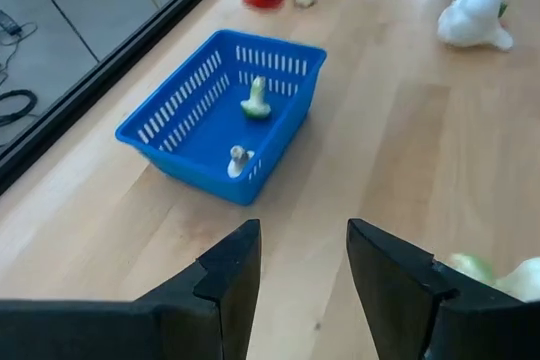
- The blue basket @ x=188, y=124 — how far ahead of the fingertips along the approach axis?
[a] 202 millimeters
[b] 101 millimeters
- a
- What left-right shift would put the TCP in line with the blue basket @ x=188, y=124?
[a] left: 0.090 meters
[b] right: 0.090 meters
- a
